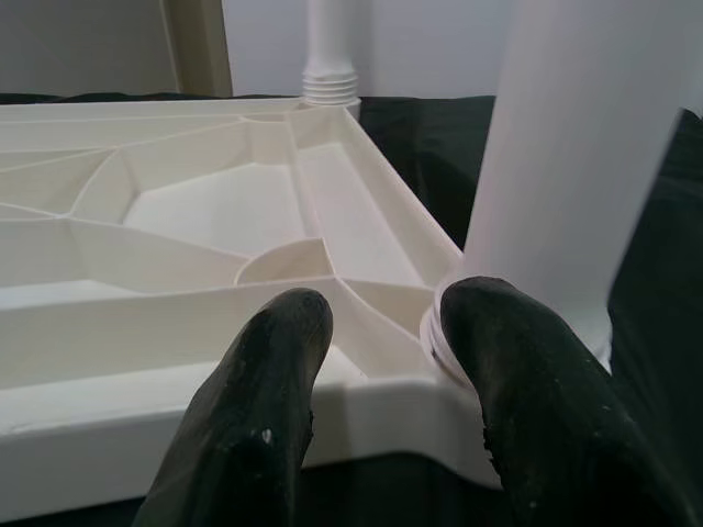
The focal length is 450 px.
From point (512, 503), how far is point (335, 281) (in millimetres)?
80

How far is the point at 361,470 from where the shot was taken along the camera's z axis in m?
0.12

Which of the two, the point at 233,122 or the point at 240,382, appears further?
the point at 233,122

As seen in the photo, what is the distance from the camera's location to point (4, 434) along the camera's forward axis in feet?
0.35

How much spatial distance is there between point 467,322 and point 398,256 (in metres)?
0.11

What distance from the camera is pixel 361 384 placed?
0.372 feet

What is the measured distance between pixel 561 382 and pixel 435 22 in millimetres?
446

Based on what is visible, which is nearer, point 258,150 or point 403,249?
point 403,249

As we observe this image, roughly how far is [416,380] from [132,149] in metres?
0.22

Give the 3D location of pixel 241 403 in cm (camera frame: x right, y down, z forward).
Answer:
(-1.5, 2.0, 6.0)

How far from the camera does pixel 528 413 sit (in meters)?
0.06

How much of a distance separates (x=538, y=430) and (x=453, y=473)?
67mm

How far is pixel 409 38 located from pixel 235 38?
186mm

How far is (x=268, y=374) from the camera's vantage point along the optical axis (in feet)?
0.21

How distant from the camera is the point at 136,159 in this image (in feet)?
0.82

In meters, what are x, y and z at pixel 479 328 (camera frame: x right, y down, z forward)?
(0.024, 0.013, 0.082)

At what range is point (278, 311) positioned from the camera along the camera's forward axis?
8.2 cm

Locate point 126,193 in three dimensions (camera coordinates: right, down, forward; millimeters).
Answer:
(-117, -34, 230)

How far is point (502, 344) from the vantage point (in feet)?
0.24

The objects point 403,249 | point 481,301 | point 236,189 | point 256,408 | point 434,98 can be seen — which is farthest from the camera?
point 434,98

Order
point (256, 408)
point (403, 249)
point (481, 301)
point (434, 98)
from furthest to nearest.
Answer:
point (434, 98), point (403, 249), point (481, 301), point (256, 408)

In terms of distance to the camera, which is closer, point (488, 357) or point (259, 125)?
point (488, 357)

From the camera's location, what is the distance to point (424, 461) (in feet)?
0.41
